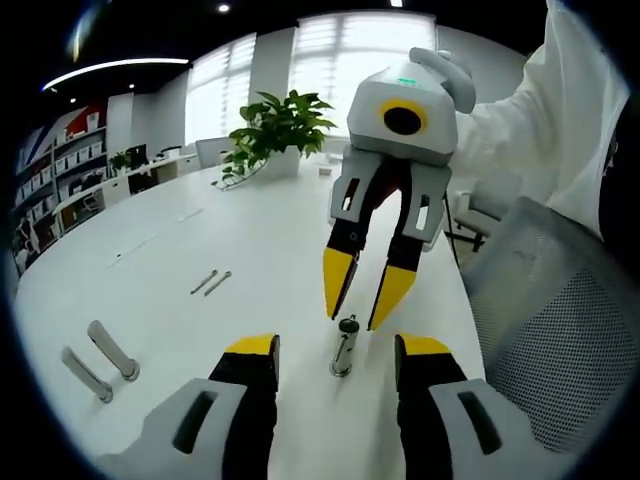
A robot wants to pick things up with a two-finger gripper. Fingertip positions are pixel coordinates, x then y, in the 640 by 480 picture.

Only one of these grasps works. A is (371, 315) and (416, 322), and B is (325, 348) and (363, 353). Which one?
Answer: B

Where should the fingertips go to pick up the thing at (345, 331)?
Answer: [[318, 342], [371, 356]]

